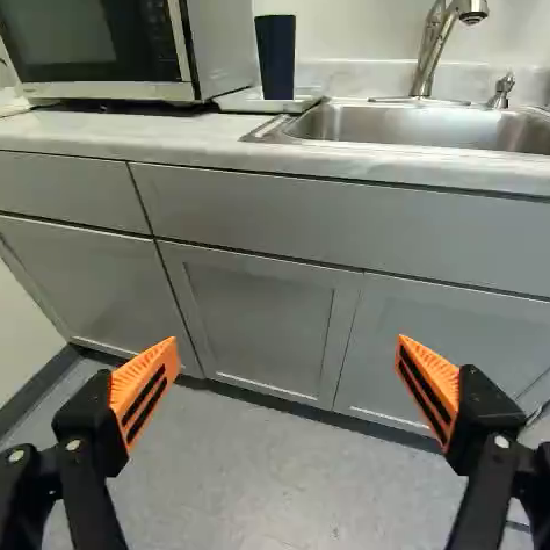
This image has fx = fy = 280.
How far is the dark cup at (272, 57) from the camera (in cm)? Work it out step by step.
Physical size: about 7.5 cm
Endpoints: (259, 57), (294, 57)
Size in pixels = 294 - 259 = 35 px
Depth = focal length * physical size / size in pixels = 280 * 7.5 / 35 = 60.0 cm
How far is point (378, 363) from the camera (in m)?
0.686
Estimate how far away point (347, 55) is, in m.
0.803
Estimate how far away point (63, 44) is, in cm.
59.0
